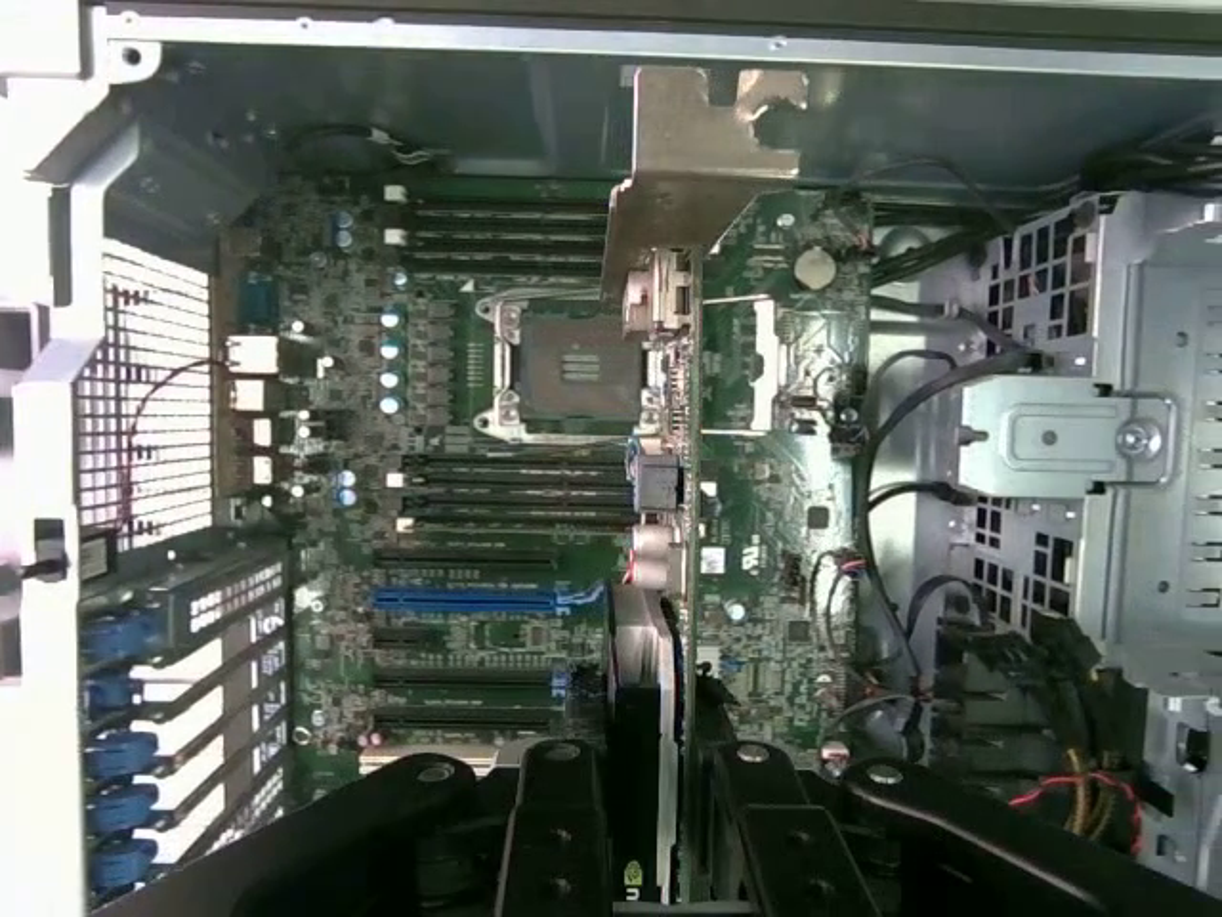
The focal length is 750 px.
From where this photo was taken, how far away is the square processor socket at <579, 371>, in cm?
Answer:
36.9 cm, roughly.
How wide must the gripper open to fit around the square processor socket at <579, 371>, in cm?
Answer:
6.0 cm
